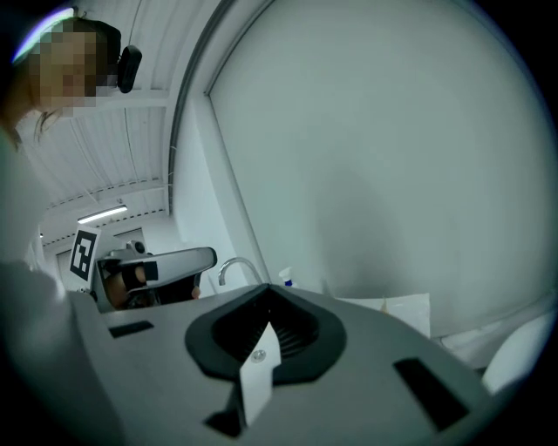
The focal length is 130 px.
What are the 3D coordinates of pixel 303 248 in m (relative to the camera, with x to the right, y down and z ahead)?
(0.126, 0.118, 0.574)

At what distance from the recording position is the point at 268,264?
2.570 ft

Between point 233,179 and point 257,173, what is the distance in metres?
0.25

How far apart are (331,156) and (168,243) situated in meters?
4.68

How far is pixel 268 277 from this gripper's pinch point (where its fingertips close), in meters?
0.76

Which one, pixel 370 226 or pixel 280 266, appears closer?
pixel 370 226

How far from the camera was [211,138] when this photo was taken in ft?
2.64

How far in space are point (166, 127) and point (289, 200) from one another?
5.655ft

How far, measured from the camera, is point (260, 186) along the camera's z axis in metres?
0.68

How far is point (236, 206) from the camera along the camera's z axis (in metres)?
0.81

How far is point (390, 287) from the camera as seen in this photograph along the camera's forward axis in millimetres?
347

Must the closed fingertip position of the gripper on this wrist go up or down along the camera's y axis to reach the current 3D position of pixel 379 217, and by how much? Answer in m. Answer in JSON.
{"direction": "up", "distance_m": 0.068}

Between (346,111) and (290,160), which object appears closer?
(346,111)

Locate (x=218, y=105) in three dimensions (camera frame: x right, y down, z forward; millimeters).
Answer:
(-460, -939, 804)

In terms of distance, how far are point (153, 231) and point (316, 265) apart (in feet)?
15.63

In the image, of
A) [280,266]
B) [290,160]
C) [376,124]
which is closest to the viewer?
[376,124]

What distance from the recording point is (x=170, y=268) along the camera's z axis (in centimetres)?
11.0

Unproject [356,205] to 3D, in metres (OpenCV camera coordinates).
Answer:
(0.262, -0.056, 0.388)

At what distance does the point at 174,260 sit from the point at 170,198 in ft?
12.35

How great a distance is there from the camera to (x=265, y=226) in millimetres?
723

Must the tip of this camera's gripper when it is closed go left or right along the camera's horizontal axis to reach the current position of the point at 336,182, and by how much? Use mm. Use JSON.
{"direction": "right", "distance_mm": 215}

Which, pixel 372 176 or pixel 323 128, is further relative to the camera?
pixel 323 128

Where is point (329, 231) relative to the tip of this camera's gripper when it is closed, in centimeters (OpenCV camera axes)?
(20.8, -1.9, 36.8)

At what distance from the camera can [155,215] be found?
3.31 metres

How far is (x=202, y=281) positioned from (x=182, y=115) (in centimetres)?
191.5

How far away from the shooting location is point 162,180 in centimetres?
213.1

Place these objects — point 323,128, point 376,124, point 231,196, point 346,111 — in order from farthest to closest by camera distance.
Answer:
1. point 231,196
2. point 323,128
3. point 346,111
4. point 376,124
